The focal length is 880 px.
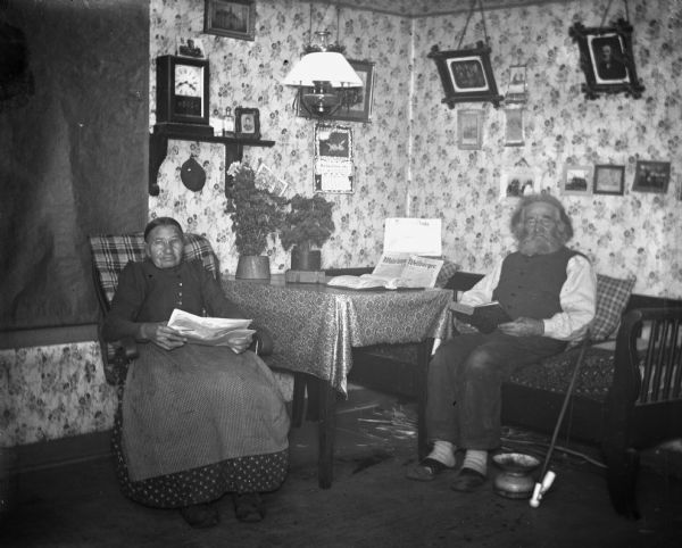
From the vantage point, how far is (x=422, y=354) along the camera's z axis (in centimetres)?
448

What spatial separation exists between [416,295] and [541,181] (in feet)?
5.20

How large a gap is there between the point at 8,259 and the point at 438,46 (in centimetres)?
312

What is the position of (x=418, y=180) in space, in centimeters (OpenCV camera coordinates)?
(54, -65, 612)

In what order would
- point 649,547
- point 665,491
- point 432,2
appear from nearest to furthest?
point 649,547, point 665,491, point 432,2

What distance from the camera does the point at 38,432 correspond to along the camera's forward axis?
4.45 m

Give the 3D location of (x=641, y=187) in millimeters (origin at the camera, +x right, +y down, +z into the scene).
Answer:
(1691, -489, 4953)

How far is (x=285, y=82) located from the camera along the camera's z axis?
4.67 metres

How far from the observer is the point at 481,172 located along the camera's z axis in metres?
5.76

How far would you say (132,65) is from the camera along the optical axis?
4652mm

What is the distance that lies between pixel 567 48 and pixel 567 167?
705mm

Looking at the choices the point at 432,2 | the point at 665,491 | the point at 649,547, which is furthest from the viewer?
the point at 432,2

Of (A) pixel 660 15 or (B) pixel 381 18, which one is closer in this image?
(A) pixel 660 15

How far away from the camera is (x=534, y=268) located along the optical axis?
15.4ft

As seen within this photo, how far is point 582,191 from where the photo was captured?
523 centimetres

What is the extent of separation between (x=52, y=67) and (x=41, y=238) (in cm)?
84

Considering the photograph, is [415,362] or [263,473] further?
[415,362]

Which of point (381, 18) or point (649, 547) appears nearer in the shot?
point (649, 547)

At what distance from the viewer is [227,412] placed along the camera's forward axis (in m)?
3.70

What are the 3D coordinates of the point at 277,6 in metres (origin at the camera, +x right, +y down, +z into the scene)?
(-0.38, -1.61, 5.30)

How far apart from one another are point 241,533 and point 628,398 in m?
1.72

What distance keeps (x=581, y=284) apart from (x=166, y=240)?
6.85 ft

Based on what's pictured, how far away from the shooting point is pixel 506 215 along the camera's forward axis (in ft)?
18.5
